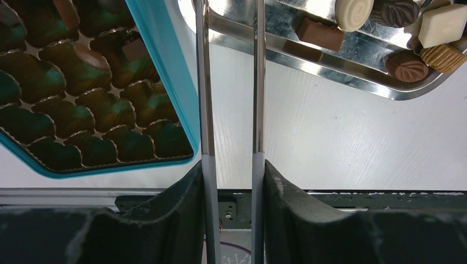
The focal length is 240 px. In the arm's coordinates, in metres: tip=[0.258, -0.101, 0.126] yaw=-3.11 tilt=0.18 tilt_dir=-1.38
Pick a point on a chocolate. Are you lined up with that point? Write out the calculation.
Chocolate: at (406, 67)
Going straight down, the gripper lands at: (238, 75)
Offset right in the image ≈ 0.154 m
Offset up in the image ≈ 0.017 m
Image right, in the arm's axes = (cos(yaw), sin(yaw)) = (cos(-3.11), sin(-3.11)) = (-1.000, -0.032)
Image up, in the arm's axes = (-sin(yaw), cos(yaw)) = (0.032, -1.000)
Move = offset right * image right + offset up * image up = 0.154 * (-1.000, -0.032) + 0.017 * (0.032, -1.000) = (-0.153, -0.022) m
New position = tip + move = (0.258, -0.101) + (-0.153, -0.022) = (0.105, -0.123) m
Length of the move = sqrt((-0.153)^2 + (-0.022)^2) = 0.155 m
Lined up (within 0.02 m)? 0.155 >= 0.02, so no
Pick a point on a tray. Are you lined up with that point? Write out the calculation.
Tray: at (352, 67)
Going straight down, the gripper lands at: (238, 75)
Offset right in the image ≈ 0.110 m
Offset up in the image ≈ 0.012 m
Image right, in the arm's axes = (cos(yaw), sin(yaw)) = (cos(-3.11), sin(-3.11)) = (-1.000, -0.032)
Image up, in the arm's axes = (-sin(yaw), cos(yaw)) = (0.032, -1.000)
Move = offset right * image right + offset up * image up = 0.110 * (-1.000, -0.032) + 0.012 * (0.032, -1.000) = (-0.110, -0.016) m
New position = tip + move = (0.258, -0.101) + (-0.110, -0.016) = (0.148, -0.117) m
Length of the move = sqrt((-0.110)^2 + (-0.016)^2) = 0.111 m
Lined up (within 0.02 m)? 0.111 >= 0.02, so no
